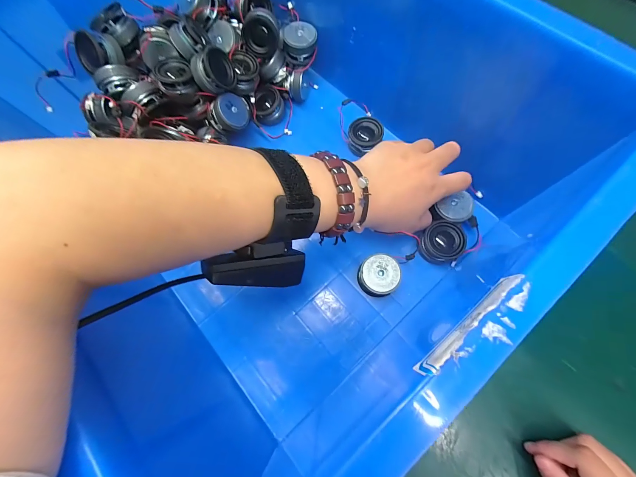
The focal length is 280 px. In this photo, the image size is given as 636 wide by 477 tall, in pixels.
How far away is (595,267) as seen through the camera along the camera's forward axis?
276 millimetres

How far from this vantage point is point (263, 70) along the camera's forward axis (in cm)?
32.2

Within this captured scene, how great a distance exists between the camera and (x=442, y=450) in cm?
24.0

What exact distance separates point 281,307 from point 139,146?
0.204 metres

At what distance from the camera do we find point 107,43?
27.4 cm

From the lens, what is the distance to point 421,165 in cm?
24.1

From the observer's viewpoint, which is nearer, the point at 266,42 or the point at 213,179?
the point at 213,179

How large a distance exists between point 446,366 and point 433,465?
192mm

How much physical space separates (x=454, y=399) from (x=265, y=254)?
0.134 meters

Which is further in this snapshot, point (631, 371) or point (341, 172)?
point (631, 371)

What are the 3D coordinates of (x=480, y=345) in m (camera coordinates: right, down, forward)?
(0.067, 0.044, 0.115)

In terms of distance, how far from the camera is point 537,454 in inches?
8.75

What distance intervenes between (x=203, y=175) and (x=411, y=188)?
16.3 cm

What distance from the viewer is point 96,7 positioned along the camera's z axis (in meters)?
0.288

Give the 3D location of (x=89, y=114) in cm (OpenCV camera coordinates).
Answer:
(-23.8, -12.9, 29.1)

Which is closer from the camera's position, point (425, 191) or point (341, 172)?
point (341, 172)

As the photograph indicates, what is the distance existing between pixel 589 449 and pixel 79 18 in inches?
23.14

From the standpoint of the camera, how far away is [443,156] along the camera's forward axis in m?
0.253

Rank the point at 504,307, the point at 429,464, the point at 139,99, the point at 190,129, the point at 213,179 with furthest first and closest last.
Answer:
the point at 190,129, the point at 139,99, the point at 429,464, the point at 213,179, the point at 504,307

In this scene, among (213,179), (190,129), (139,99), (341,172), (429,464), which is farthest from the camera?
(190,129)

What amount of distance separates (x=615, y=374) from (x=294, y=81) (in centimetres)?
43.7

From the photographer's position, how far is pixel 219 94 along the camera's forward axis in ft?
0.983

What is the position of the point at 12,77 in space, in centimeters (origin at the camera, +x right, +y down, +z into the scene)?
(-30.9, -16.3, 28.2)
